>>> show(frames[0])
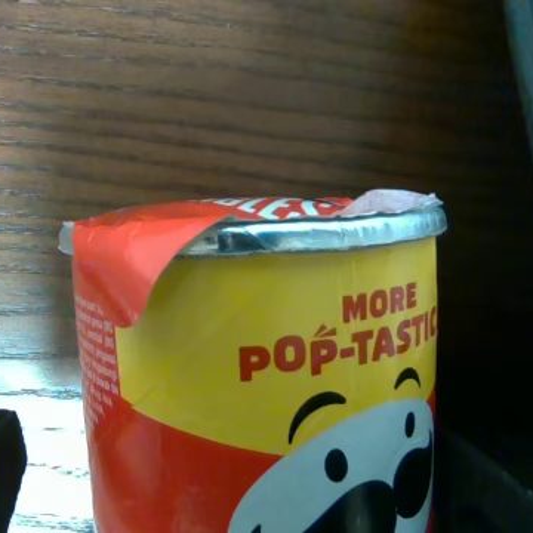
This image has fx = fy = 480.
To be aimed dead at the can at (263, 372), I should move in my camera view up.
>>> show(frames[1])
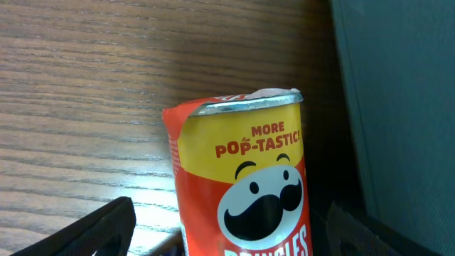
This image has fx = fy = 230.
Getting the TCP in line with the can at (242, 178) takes 0.6 cm right and 1.6 cm up.
